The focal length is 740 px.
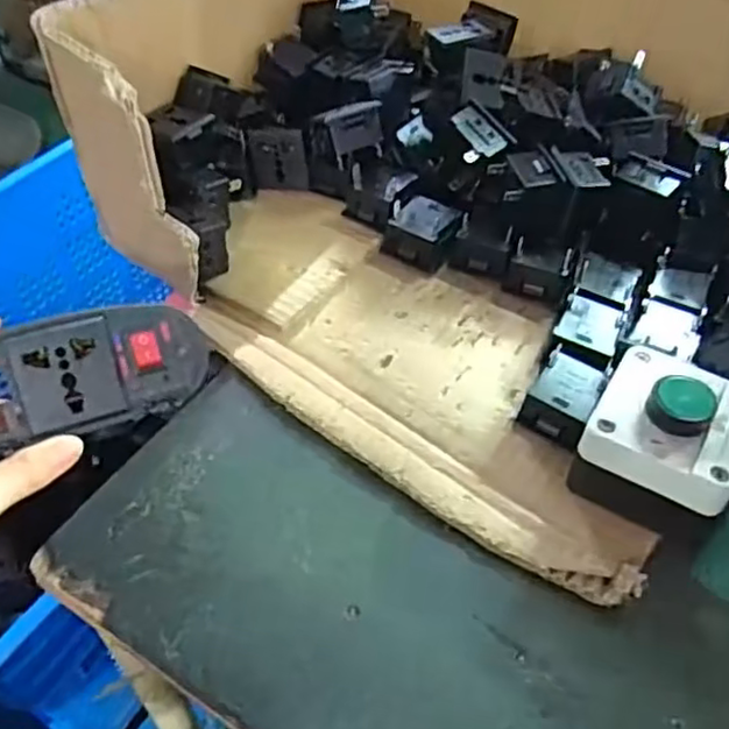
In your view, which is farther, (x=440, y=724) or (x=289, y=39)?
(x=289, y=39)

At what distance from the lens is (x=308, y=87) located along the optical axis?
51.5 cm

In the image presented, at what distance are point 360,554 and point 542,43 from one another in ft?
1.419

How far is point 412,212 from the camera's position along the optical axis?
1.531 feet

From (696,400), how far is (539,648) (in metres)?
0.131

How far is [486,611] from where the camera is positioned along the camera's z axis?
1.104 feet

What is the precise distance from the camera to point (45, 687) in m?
0.513

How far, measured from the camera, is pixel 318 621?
0.331 meters

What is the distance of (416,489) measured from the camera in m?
0.370

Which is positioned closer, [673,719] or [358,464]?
[673,719]

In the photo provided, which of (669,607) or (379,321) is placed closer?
(669,607)

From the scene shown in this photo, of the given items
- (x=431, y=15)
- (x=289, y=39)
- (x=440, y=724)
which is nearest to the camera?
(x=440, y=724)

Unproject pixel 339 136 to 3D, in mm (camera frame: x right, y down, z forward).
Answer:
(-16, -145, 469)

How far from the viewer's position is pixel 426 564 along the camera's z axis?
0.350m

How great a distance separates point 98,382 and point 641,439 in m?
0.240

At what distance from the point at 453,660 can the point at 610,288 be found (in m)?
0.232

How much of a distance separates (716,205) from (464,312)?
161mm

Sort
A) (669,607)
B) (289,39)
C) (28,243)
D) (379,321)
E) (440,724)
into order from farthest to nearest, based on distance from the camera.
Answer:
(28,243) → (289,39) → (379,321) → (669,607) → (440,724)

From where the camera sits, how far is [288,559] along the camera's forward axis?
1.141ft

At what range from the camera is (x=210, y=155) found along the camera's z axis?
487 millimetres

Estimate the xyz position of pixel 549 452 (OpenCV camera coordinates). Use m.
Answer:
(0.097, 0.046, 0.389)

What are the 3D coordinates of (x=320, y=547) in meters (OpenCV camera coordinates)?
(-0.021, 0.088, 0.353)

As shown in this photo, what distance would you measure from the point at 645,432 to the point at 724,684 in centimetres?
11.3
